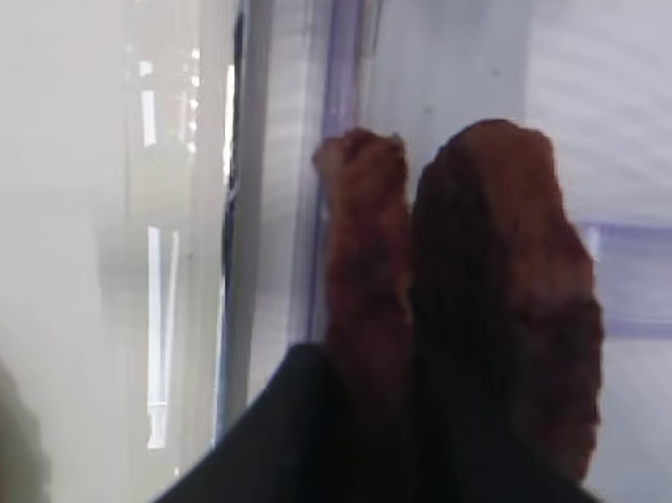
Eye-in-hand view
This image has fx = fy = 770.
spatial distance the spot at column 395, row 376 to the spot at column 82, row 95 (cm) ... 12.2
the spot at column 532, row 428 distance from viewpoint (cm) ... 12.4
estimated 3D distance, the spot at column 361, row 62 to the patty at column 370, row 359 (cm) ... 11.0
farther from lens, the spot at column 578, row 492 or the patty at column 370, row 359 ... patty at column 370, row 359
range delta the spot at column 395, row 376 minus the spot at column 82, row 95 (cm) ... -8.3
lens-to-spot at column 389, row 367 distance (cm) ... 10.8
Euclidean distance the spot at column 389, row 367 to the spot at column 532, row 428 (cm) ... 3.1
